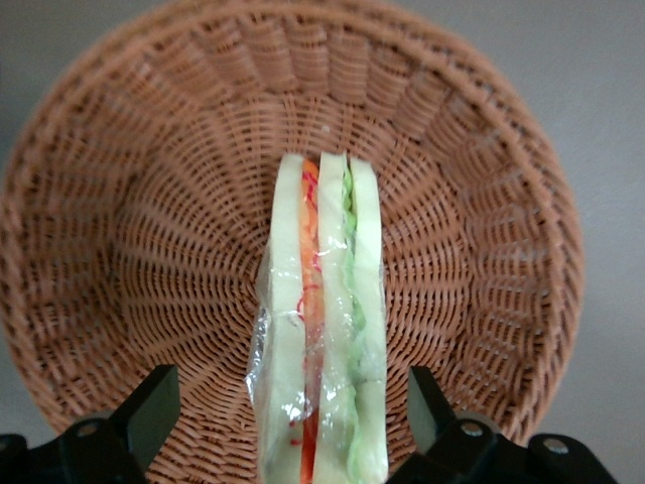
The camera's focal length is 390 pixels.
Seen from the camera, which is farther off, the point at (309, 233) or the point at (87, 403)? the point at (87, 403)
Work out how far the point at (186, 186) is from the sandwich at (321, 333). around 13.0cm
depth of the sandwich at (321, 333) around 15.0cm
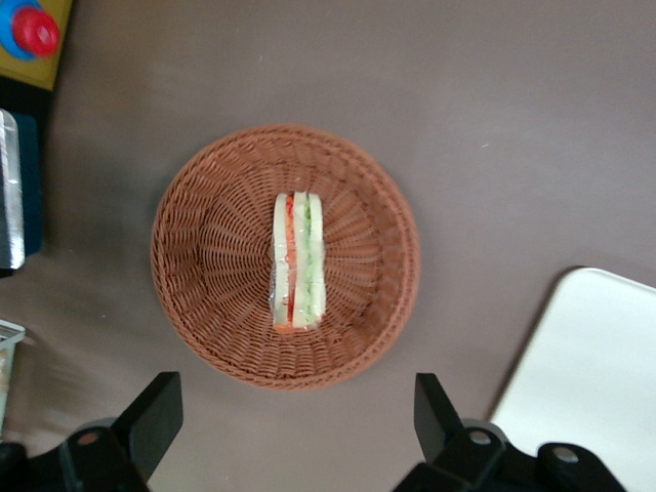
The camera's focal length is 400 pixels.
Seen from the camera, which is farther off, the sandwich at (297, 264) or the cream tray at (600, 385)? the cream tray
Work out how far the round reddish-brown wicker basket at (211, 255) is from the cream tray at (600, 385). around 49.7cm
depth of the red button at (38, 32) around 39.0cm
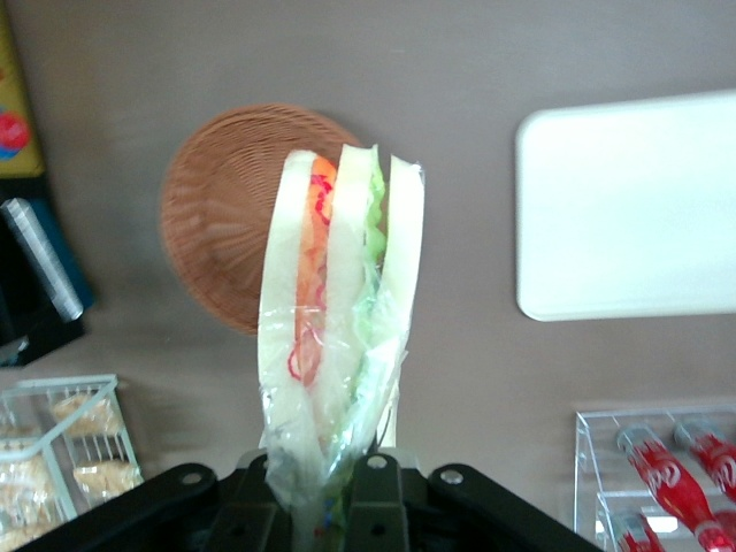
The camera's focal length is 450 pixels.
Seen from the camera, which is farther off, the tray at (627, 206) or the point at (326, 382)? the tray at (627, 206)
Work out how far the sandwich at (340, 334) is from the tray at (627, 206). around 54.2cm
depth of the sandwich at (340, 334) around 13.3cm
